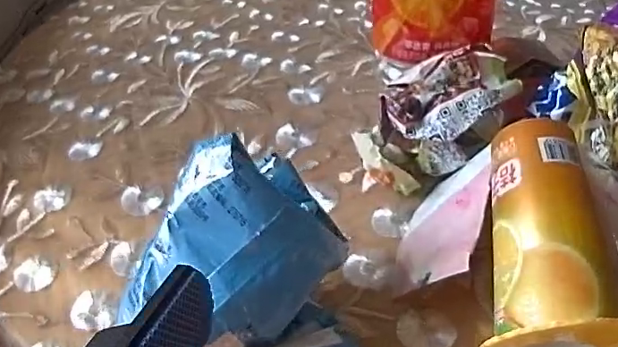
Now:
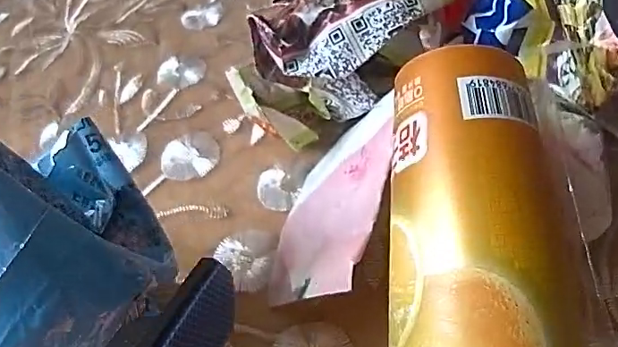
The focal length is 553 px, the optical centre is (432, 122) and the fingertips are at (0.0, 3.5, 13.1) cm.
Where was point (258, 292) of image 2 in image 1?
[381, 290]
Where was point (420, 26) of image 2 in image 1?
[499, 109]
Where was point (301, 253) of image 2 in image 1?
[419, 259]
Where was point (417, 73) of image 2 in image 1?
[510, 135]
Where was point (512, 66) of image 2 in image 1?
[568, 132]
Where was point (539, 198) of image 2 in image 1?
[591, 210]
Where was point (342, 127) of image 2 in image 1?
[438, 179]
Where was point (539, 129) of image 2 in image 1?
[586, 173]
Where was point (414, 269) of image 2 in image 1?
[516, 247]
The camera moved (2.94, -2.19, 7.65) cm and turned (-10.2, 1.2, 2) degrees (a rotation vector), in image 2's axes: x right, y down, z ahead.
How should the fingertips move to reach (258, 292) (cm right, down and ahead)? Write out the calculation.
In image 1: (381, 290)
Lens distortion: too large to triangulate
Estimated depth ≈ 15.8 cm
Right of the camera ≈ -5.4 cm
Down from the camera ≈ 5.2 cm
Offset = (right, down, depth) - fingertips = (-5.4, 5.2, 15.8) - (0.0, 3.5, 13.1) = (-5.4, 1.7, 2.7) cm
Between the fingers? no
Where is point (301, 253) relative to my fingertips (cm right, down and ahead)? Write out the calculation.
In image 1: (419, 259)
Lens distortion: small
Without the rotation = (419, 259) rotated by (10.2, -1.2, -2) degrees = (411, 159)
Shift in x = 411 - 301 = 110 px
Pixels from centre = 411 - 432 = -21 px
Depth = (focal length * move right - pixels from centre * move ahead) / shift = (553 * 2.94 - (-21) * 7.65) / 110 = (1625.82 - (-160.65)) / 110 = 1786.47 / 110 = 16.2 cm
Right of the camera ≈ -4.0 cm
Down from the camera ≈ 4.0 cm
Offset = (right, down, depth) - fingertips = (-4.0, 4.0, 16.2) - (0.0, 3.5, 13.1) = (-4.0, 0.5, 3.1) cm
Between the fingers? no
